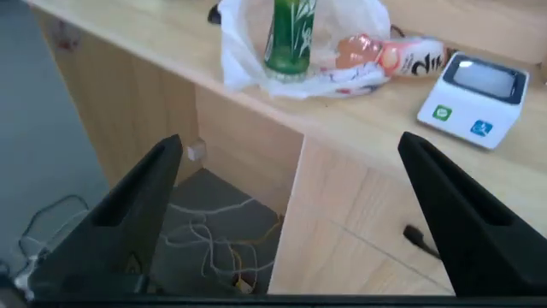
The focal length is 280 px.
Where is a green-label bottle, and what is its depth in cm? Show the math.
Position in the image: (291, 30)
Edge pixels: (268, 37), (311, 42)
Apparent size = √((311 − 268)² + (42 − 37)²) = 43 px
Physical size ≈ 6.0 cm
Distance = focal length × physical size / apparent size = 280 × 6.0 / 43 = 39.1 cm
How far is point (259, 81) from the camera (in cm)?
36.8
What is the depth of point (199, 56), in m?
0.444
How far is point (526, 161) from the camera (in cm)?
35.0
